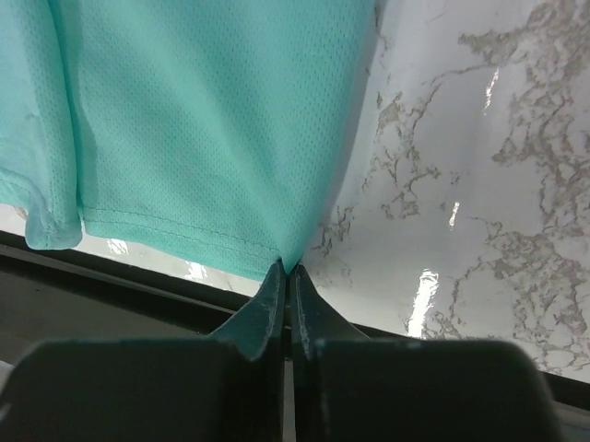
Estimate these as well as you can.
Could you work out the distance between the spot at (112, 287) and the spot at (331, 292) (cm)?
about 13.7 centimeters

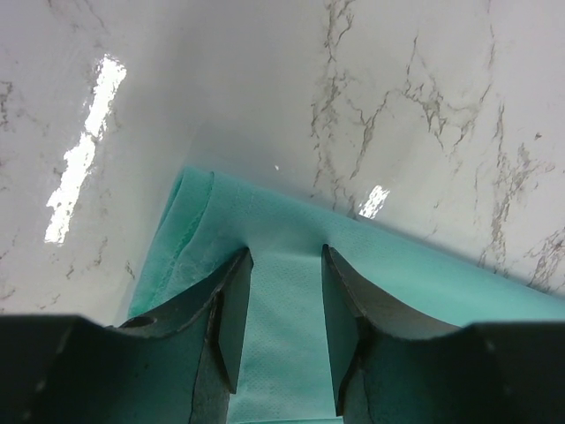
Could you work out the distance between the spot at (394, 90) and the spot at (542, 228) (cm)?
about 14.3 centimeters

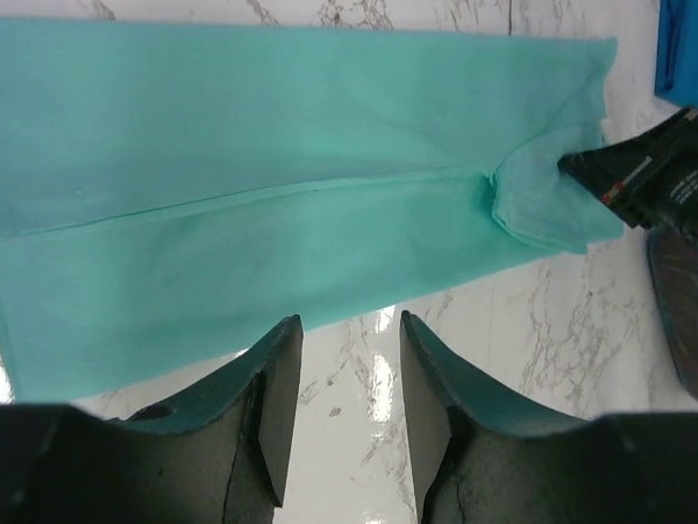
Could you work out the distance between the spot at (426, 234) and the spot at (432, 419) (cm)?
about 30.6 centimeters

